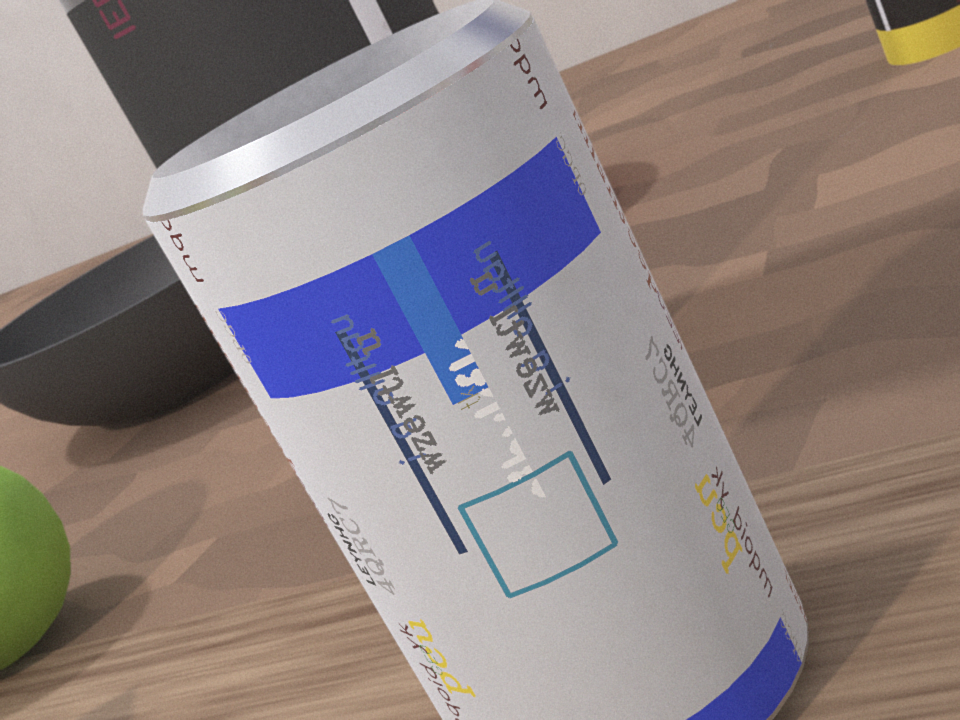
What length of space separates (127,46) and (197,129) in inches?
1.01

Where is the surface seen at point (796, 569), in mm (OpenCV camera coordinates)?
(61, 40, 246)

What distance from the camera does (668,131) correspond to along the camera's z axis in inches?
23.32

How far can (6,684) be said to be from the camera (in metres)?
0.37

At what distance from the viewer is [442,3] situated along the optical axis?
2.900 ft

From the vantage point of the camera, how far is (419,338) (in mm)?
174

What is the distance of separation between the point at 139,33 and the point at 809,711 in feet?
0.71

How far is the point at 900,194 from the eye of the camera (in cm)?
39.2

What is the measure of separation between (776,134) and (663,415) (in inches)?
13.52

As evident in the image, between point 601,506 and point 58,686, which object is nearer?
point 601,506

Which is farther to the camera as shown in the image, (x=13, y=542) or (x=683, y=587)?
(x=13, y=542)

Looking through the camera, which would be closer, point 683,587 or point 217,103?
point 683,587

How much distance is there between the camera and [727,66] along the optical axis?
65.5 centimetres

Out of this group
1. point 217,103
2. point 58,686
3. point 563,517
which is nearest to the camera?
point 563,517

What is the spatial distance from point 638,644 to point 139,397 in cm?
37.5

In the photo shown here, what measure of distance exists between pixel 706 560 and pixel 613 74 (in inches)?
24.27

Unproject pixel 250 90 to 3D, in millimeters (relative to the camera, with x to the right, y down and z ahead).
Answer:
(-55, -65, 309)

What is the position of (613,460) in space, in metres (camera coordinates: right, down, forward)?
(0.019, 0.015, 0.186)

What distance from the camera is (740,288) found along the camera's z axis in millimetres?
385

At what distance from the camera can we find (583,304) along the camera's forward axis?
182 mm

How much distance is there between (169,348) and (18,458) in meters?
0.15

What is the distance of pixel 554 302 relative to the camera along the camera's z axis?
17.9 cm

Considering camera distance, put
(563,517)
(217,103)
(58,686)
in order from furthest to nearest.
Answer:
(58,686)
(217,103)
(563,517)
